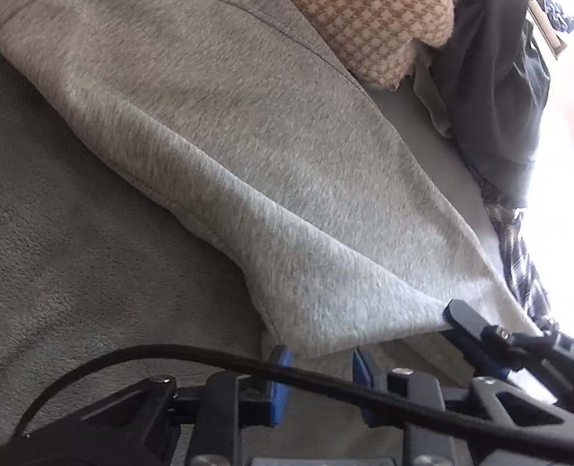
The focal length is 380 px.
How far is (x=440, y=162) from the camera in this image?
401 millimetres

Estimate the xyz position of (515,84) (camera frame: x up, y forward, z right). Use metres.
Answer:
(0.182, 0.358, 0.261)

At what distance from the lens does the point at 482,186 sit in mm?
455

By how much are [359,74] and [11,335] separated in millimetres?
345

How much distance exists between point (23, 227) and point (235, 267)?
0.116 metres

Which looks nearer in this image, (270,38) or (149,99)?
(149,99)

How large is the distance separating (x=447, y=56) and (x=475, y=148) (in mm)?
125

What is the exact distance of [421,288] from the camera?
300 mm

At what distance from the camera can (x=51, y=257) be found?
0.151 metres

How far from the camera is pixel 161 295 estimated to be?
179mm

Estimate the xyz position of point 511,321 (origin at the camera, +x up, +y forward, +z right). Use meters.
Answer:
(-0.101, 0.383, 0.267)

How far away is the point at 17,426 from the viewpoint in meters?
0.117

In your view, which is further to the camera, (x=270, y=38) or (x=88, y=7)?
(x=270, y=38)

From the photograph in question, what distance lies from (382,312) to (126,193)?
15.0 centimetres

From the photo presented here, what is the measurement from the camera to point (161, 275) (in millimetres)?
182

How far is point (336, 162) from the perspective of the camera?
270mm

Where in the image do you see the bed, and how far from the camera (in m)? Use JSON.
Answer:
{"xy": [15, 249], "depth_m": 0.139}

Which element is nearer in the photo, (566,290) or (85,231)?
(85,231)
